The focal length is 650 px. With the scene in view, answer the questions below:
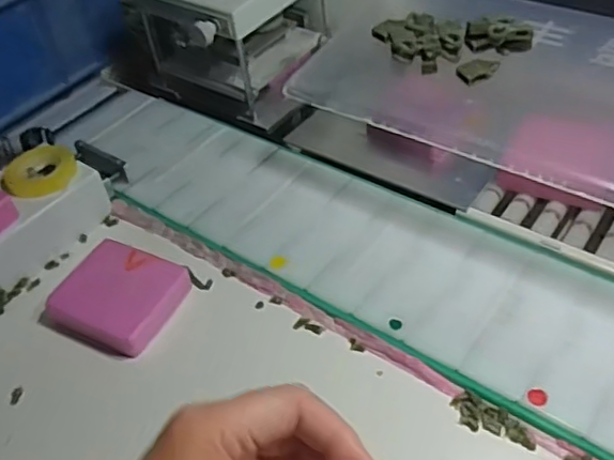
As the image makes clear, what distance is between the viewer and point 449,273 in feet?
1.425

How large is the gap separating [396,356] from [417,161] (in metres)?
0.203

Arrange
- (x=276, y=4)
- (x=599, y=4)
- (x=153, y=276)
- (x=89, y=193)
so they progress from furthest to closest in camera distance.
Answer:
1. (x=599, y=4)
2. (x=276, y=4)
3. (x=89, y=193)
4. (x=153, y=276)

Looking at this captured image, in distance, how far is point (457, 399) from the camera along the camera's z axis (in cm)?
38.0

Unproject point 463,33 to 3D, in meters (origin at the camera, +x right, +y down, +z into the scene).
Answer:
(0.110, -0.138, 0.453)

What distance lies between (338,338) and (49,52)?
1.421ft

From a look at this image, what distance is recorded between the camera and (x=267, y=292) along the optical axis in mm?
450

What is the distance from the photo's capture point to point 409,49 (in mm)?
451

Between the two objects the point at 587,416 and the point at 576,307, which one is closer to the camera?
the point at 587,416

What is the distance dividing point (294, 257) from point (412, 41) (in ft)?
0.567

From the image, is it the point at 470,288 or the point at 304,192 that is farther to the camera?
the point at 304,192

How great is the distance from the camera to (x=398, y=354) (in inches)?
15.80

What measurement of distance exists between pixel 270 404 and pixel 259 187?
0.287m

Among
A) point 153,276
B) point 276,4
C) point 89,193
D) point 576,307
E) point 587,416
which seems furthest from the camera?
point 276,4

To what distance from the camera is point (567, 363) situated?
1.249 feet

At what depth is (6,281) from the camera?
0.474m

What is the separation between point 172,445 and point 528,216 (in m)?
0.339

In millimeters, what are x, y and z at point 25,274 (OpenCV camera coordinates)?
(-210, 33, 482)

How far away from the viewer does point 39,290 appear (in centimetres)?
48.5

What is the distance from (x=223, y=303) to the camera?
1.487 feet

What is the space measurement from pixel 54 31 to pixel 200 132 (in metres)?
0.196

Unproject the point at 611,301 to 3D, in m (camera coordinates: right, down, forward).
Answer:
(0.193, 0.045, 0.410)
